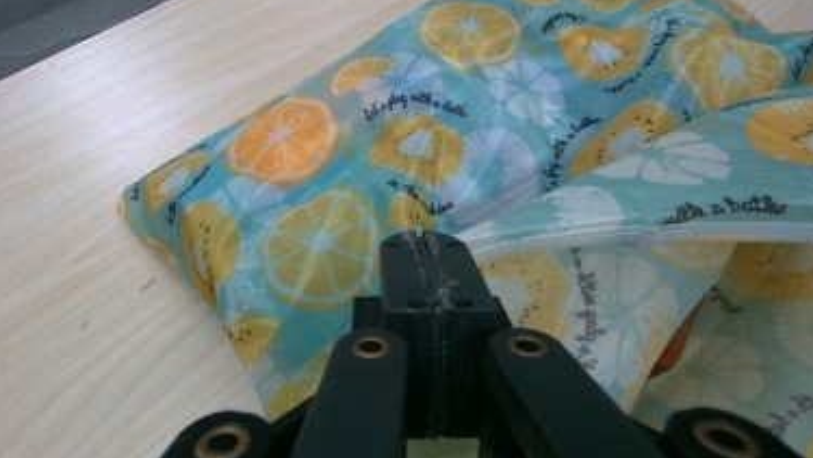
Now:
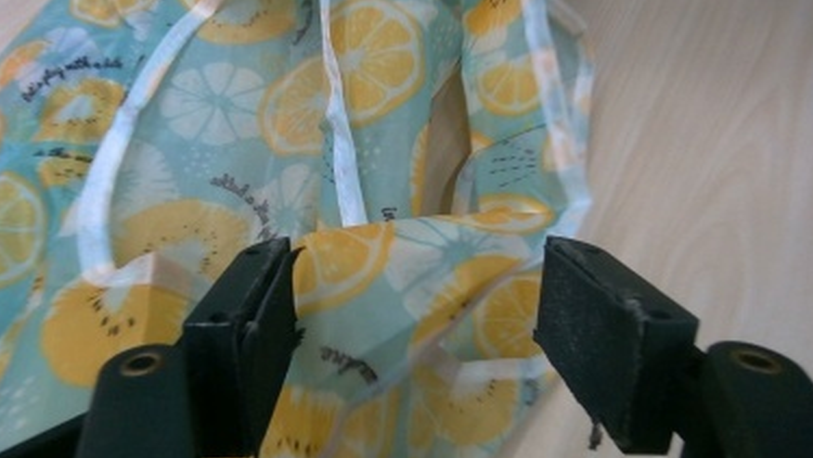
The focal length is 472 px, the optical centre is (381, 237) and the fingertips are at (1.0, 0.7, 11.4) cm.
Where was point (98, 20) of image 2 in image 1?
[449, 60]
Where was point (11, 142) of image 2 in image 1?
[349, 157]
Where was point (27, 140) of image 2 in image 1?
[366, 160]
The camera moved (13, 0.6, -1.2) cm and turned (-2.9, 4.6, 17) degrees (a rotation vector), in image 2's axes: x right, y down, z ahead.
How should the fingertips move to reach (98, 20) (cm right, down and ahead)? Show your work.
Match in image 1: (449, 60)
Lens distortion: small
With the camera's turn undone = (449, 60) rotated by (2.9, -4.6, -17) degrees = (353, 26)
Parallax in x = 353 - 98 = 255 px
Pixels from centre = 353 - 381 = -28 px
Depth = (focal length * move right - pixels from centre * move ahead) / parallax = (472 * 13 - (-28) * (-1.2)) / 255 = (6136 - 33.6) / 255 = 6102.4 / 255 = 23.9 cm
Right of the camera ~ -14.5 cm
Down from the camera ~ -11.1 cm
Offset = (right, down, depth) - fingertips = (-14.5, -11.1, 23.9) - (1.0, 0.7, 11.4) = (-15.5, -11.8, 12.5) cm
Would closing now pinch that exact spot? no
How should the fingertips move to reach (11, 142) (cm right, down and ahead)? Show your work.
Match in image 1: (349, 157)
Lens distortion: small
With the camera's turn undone = (349, 157) rotated by (2.9, -4.6, -17) degrees = (285, 150)
Parallax in x = 285 - 11 = 274 px
Pixels from centre = 285 - 381 = -96 px
Depth = (focal length * move right - pixels from centre * move ahead) / parallax = (472 * 13 - (-96) * (-1.2)) / 274 = (6136 - 115.2) / 274 = 6020.8 / 274 = 22.0 cm
Right of the camera ~ -17.4 cm
Down from the camera ~ -4.5 cm
Offset = (right, down, depth) - fingertips = (-17.4, -4.5, 22.0) - (1.0, 0.7, 11.4) = (-18.4, -5.2, 10.6) cm
Would closing now pinch that exact spot? no
